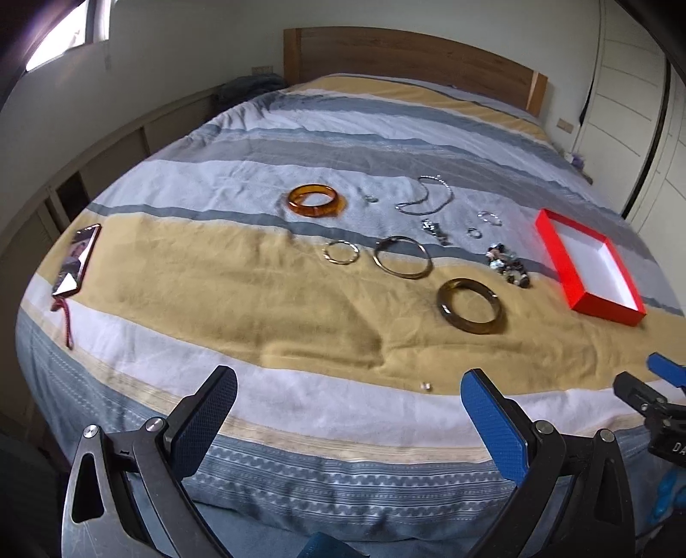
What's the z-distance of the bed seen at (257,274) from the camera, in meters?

Close to 0.265 m.

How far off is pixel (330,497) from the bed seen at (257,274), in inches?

Roughly 8.5 in in a straight line.

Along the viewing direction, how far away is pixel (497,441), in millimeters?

68 mm.

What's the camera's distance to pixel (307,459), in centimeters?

About 15.6 cm.

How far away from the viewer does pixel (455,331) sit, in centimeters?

23.3 cm or so.

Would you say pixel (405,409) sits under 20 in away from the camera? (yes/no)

yes

